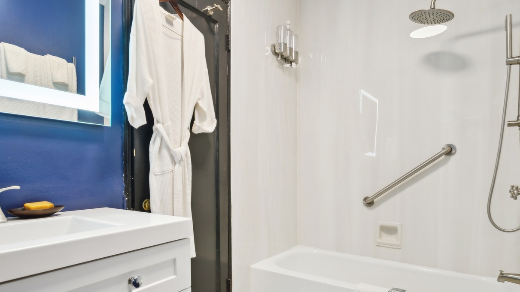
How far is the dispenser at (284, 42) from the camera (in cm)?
228.8
